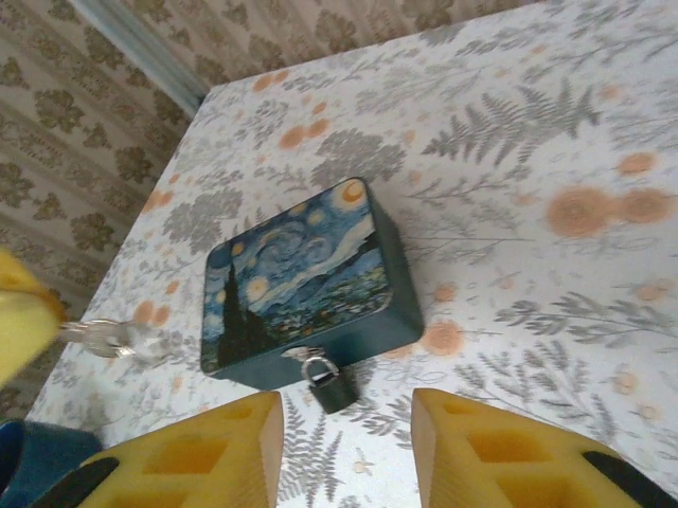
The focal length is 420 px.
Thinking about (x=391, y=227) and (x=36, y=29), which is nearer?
(x=391, y=227)

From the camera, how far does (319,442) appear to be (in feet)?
1.095

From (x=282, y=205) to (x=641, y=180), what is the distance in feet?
1.162

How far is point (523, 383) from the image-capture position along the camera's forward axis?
0.280 metres

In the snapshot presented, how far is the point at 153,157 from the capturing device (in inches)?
30.52

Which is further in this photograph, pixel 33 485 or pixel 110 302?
pixel 110 302

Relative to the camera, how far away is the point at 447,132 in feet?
1.391

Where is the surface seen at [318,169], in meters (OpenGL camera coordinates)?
(-0.029, 0.101, -0.499)

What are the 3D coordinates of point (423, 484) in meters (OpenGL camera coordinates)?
(0.017, -0.048, -0.085)

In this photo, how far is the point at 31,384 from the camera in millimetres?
632

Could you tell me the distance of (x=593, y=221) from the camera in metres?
0.308

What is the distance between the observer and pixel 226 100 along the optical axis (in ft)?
2.352

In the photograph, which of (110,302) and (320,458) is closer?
(320,458)

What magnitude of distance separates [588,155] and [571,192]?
0.122 feet

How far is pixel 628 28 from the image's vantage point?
374mm

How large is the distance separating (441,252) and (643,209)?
15.0 centimetres

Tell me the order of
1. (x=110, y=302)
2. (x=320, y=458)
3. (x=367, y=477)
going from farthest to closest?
1. (x=110, y=302)
2. (x=320, y=458)
3. (x=367, y=477)

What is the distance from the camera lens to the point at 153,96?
0.766 meters

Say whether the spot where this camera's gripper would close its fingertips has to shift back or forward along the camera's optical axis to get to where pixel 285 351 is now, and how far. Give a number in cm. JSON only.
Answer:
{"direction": "forward", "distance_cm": 21.2}

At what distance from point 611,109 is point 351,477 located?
1.200ft

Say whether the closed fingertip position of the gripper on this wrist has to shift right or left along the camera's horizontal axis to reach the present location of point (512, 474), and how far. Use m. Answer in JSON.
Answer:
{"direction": "right", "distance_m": 0.024}

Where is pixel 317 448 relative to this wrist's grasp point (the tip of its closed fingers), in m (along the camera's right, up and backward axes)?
(-0.021, -0.122, -0.239)

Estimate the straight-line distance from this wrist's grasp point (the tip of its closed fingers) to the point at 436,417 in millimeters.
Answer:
25

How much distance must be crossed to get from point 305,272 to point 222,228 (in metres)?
0.253

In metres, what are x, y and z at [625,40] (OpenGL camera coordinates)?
(0.256, 0.192, -0.369)

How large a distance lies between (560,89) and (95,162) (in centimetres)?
69.3

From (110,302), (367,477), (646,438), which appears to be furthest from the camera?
(110,302)
